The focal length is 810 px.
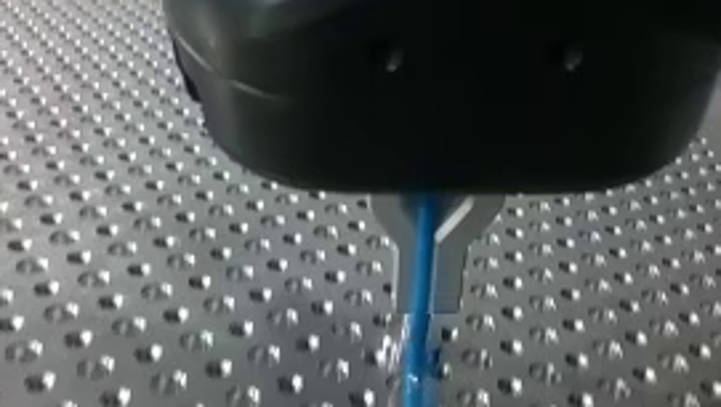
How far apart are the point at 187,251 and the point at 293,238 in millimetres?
40

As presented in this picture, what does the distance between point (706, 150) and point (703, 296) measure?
6.73 inches

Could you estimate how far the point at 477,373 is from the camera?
0.231 metres

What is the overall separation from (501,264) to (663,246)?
77mm

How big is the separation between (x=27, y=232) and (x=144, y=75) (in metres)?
0.175

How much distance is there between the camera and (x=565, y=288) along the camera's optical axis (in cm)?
28.2

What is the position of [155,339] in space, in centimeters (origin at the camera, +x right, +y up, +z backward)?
(-5.8, -3.8, -22.7)

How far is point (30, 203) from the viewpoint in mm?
291

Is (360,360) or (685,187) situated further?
(685,187)

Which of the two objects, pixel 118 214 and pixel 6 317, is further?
pixel 118 214

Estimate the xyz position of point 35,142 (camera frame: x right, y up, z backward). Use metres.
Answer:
(-0.133, 0.025, -0.335)

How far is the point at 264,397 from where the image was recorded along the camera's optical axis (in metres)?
0.210

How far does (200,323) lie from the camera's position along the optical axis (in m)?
0.236

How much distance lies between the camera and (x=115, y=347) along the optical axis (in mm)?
221

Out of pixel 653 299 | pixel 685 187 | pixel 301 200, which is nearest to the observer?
pixel 653 299

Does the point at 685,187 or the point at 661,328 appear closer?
the point at 661,328

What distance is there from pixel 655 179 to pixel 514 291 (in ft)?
0.488

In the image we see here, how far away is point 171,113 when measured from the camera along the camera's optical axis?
1.265 ft

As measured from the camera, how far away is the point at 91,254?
0.264m

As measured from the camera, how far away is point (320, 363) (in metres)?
0.227

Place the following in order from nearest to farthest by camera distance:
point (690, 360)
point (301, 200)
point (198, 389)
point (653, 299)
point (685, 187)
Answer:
point (198, 389) < point (690, 360) < point (653, 299) < point (301, 200) < point (685, 187)

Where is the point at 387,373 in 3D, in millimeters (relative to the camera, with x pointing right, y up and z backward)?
(8, -48, -226)

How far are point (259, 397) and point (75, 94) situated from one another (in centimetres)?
23.5
